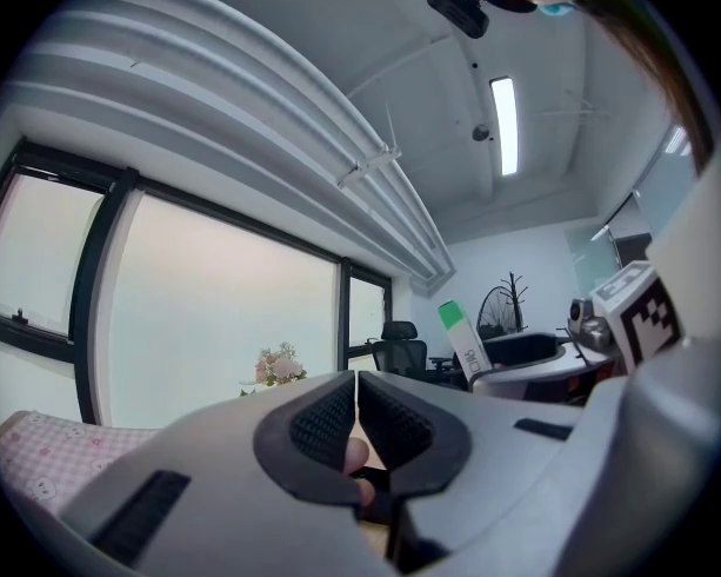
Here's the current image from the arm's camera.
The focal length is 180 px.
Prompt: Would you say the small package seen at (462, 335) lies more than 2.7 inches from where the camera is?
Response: yes

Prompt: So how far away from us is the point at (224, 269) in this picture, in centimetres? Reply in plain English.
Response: Seen from the camera, the point at (224, 269) lies at a depth of 91.1 centimetres.

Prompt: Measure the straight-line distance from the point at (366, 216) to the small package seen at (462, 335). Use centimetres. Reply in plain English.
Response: The real-world distance between the point at (366, 216) and the small package seen at (462, 335) is approximately 146.2 centimetres.

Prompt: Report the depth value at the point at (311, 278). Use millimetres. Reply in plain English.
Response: The camera sees the point at (311, 278) at a depth of 1472 millimetres.

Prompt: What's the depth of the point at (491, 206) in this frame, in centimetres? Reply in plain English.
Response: The distance from the camera to the point at (491, 206) is 270.9 centimetres.

